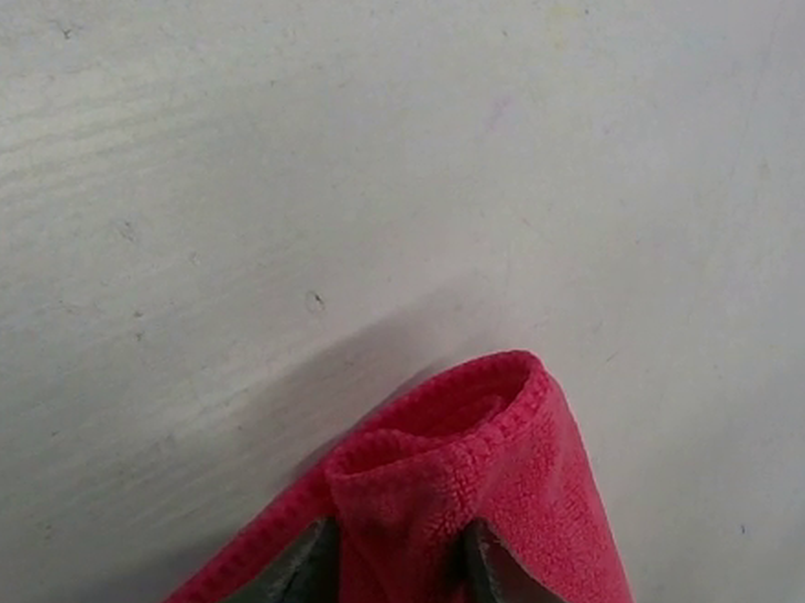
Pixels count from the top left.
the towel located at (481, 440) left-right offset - Right: 1.6 centimeters
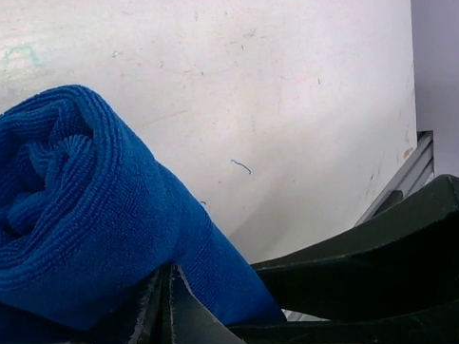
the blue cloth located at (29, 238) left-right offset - Left: 4.0 centimeters
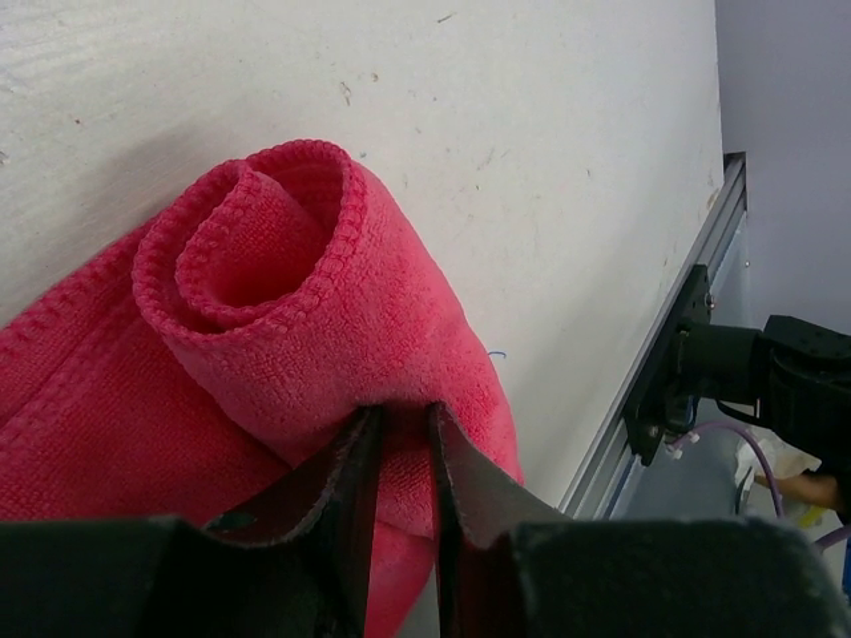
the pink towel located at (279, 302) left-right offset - Left: 2.3 centimeters
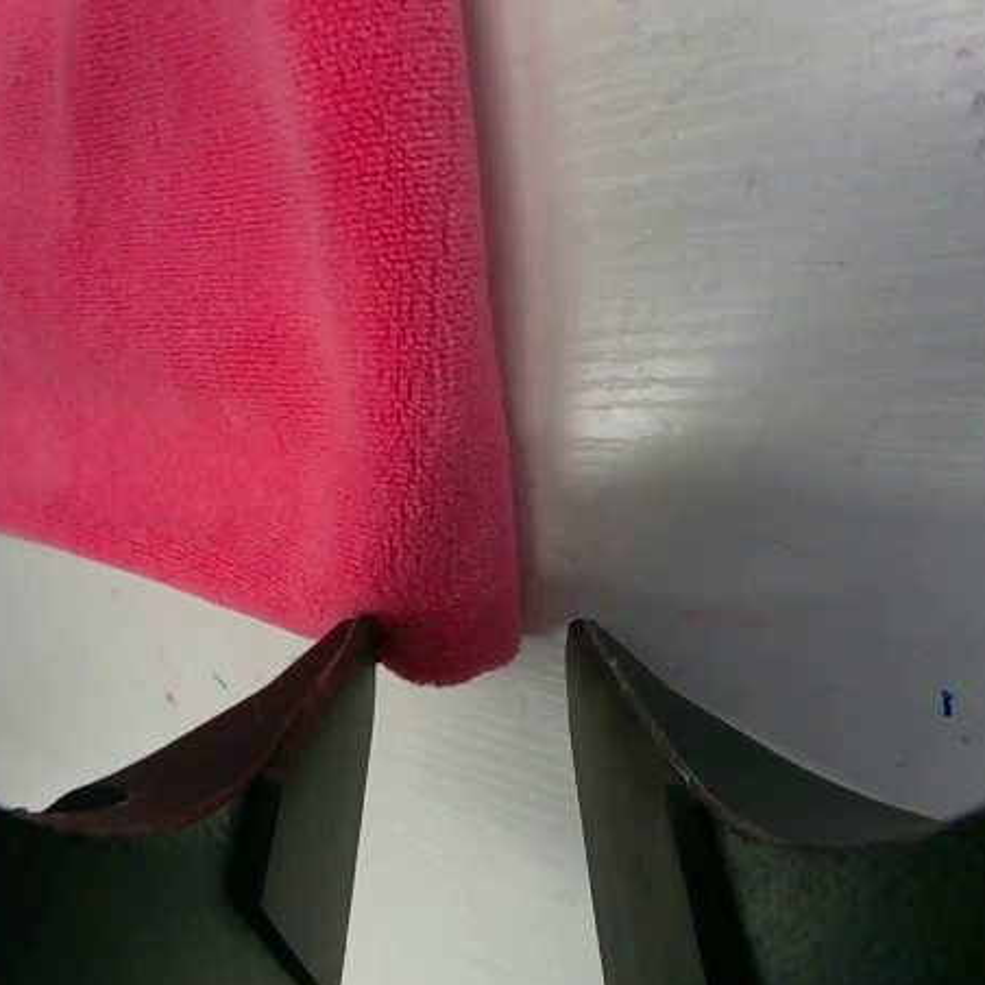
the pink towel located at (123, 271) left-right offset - Left: 7.1 centimeters
